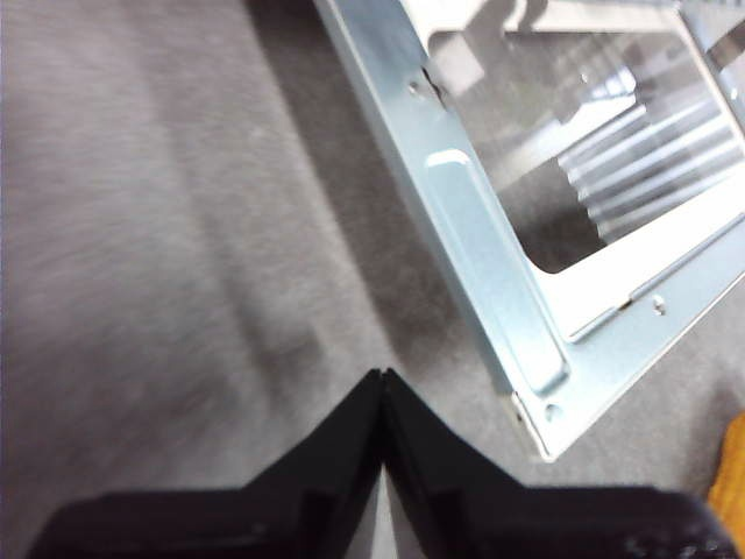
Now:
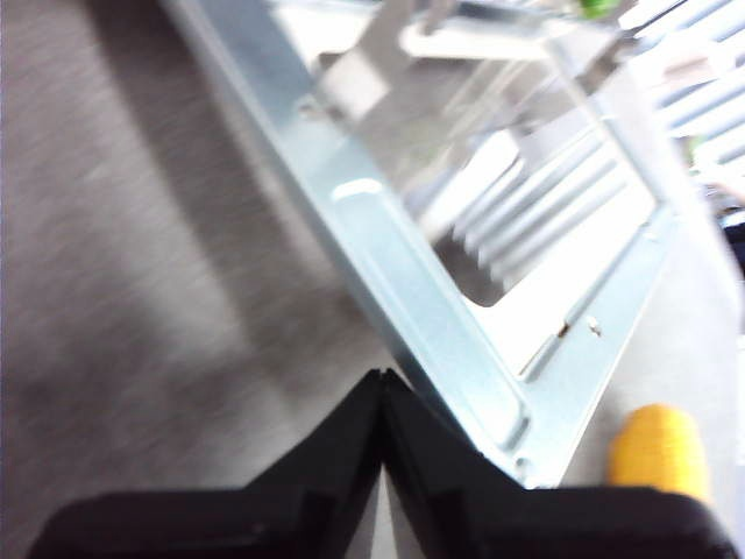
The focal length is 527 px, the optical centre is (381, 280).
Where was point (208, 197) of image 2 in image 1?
[340, 156]
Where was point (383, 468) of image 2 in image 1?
on the gripper
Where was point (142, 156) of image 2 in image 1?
[288, 121]
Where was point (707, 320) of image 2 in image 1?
out of view
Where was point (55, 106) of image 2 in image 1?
[223, 79]
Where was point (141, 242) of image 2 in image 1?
[284, 192]
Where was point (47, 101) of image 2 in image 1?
[217, 75]
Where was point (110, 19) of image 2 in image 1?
[267, 3]
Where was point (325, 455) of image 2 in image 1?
on the gripper
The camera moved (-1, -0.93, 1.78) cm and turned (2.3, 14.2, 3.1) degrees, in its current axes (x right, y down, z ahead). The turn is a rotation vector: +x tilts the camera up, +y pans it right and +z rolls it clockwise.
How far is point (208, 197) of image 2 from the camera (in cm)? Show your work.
Same point in image 1: (340, 156)
Lens distortion: small
Corrected for the turn = (340, 156) rotated by (-2.3, -14.2, -3.1) degrees = (198, 178)
Parallax in y = 178 - 197 = -19 px
Pixels from centre = 178 - 280 = -102 px
Depth = (focal length * move down - pixels from centre * move ahead) / parallax = (527 * (-0.93) - (-102) * 1.78) / (-19) = (-490.11 - (-181.56)) / (-19) = -308.55 / (-19) = 16.2 cm
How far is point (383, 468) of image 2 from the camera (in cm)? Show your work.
Same point in image 1: it moves with the camera, so can't triangulate
Depth ~ 11.7 cm
